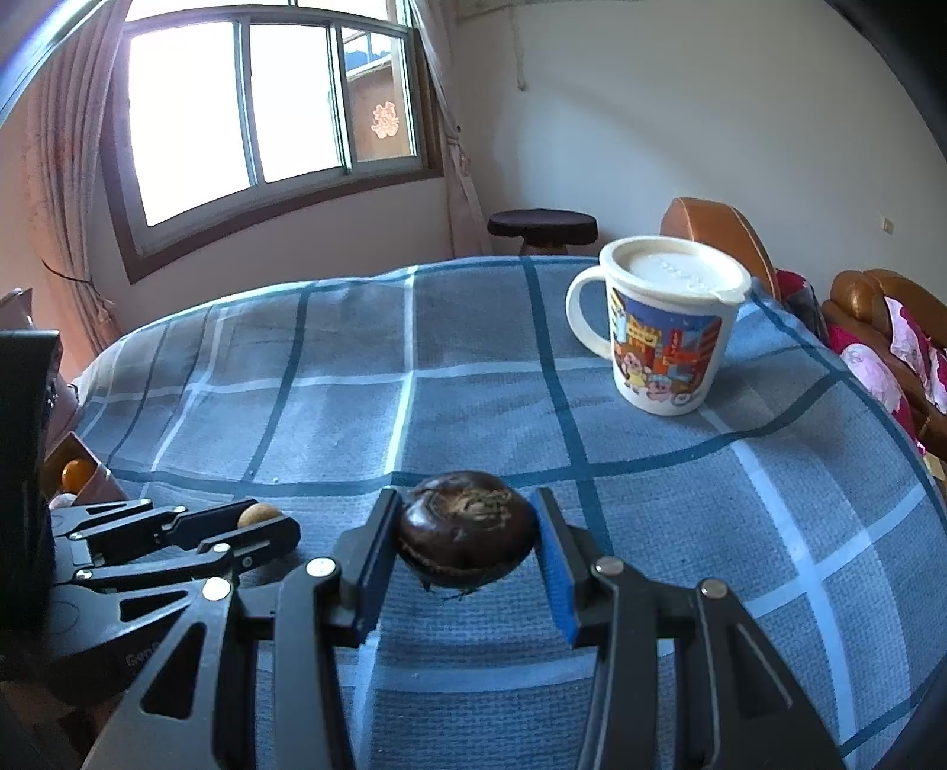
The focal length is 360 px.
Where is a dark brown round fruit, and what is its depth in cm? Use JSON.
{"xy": [465, 536], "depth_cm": 9.4}
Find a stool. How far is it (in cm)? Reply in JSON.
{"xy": [542, 228], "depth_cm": 170.2}
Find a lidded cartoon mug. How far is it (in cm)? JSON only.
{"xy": [669, 337], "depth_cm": 17.4}
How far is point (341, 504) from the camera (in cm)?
18.4
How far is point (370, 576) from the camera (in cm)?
7.8
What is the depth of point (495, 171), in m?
2.089
